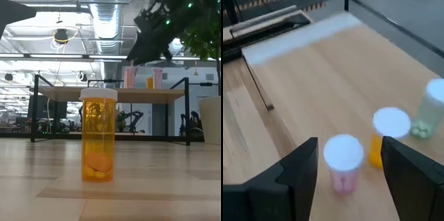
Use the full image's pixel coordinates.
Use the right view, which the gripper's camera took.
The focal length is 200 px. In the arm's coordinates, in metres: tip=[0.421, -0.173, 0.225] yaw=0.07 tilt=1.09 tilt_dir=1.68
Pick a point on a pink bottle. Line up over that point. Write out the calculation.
Pink bottle: pixel (343, 161)
Going straight down, the gripper lands at: (351, 161)
Gap right in the image ≈ -0.005 m
Gap up in the image ≈ 0.001 m
Image right, in the arm's axes = (cos(yaw), sin(yaw)) = (cos(0.07), sin(0.07)) = (0.998, 0.070)
Image up, in the arm's axes = (-sin(yaw), cos(yaw)) = (-0.070, 0.998)
Move = gap right × image right + gap up × image up = -0.005 × (0.998, 0.070) + 0.001 × (-0.070, 0.998) = (-0.005, 0.001) m
New position = tip + move = (0.421, -0.173) + (-0.005, 0.001) = (0.416, -0.172) m
Distance to move = √((-0.005)² + 0.001²) = 0.005 m
Lined up before the move (within 0.02 m)? 0.005 < 0.02, so yes
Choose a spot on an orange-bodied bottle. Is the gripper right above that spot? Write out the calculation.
Orange-bodied bottle: pixel (390, 121)
Going straight down, the gripper lands at: (351, 161)
Gap right in the image ≈ 0.030 m
Gap up in the image ≈ 0.031 m
Image right, in the arm's axes = (cos(yaw), sin(yaw)) = (cos(0.07), sin(0.07)) = (0.998, 0.070)
Image up, in the arm's axes = (-sin(yaw), cos(yaw)) = (-0.070, 0.998)
Move = gap right × image right + gap up × image up = 0.030 × (0.998, 0.070) + 0.031 × (-0.070, 0.998) = (0.028, 0.033) m
New position = tip + move = (0.421, -0.173) + (0.028, 0.033) = (0.449, -0.140) m
Distance to move = √(0.028² + 0.033²) = 0.043 m
Lined up (within 0.02 m)? 0.043 ≥ 0.02, so no
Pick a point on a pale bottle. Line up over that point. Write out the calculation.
Pale bottle: pixel (434, 110)
Going straight down, the gripper lands at: (351, 161)
Gap right in the image ≈ 0.073 m
Gap up in the image ≈ 0.052 m
Image right, in the arm's axes = (cos(yaw), sin(yaw)) = (cos(0.07), sin(0.07)) = (0.998, 0.070)
Image up, in the arm's axes = (-sin(yaw), cos(yaw)) = (-0.070, 0.998)
Move = gap right × image right + gap up × image up = 0.073 × (0.998, 0.070) + 0.052 × (-0.070, 0.998) = (0.069, 0.057) m
New position = tip + move = (0.421, -0.173) + (0.069, 0.057) = (0.490, -0.116) m
Distance to move = √(0.069² + 0.057²) = 0.089 m
Lined up before the move (within 0.02 m)? 0.089 ≥ 0.02, so no
